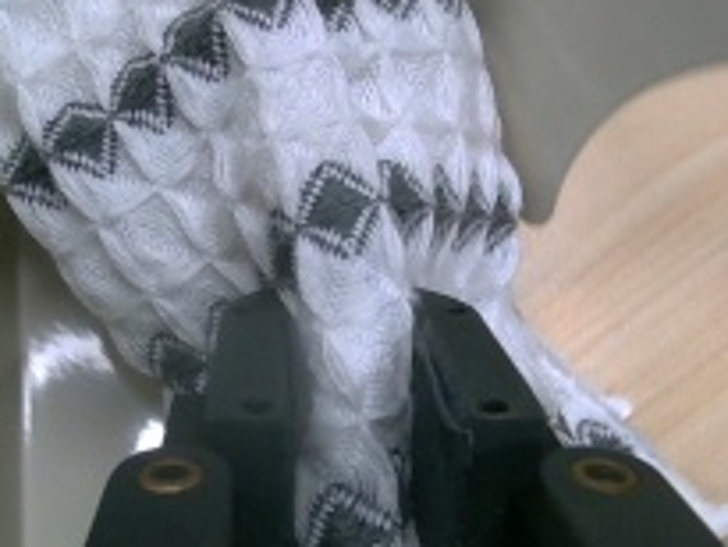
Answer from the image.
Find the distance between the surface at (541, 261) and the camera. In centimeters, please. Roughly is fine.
Roughly 16 centimeters
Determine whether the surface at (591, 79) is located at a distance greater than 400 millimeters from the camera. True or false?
False
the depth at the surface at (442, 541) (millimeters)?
Roughly 82 millimeters
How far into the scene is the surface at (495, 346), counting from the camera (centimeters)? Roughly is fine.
Roughly 9 centimeters
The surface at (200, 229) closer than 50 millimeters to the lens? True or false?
False
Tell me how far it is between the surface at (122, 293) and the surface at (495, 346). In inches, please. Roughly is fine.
Roughly 2 inches
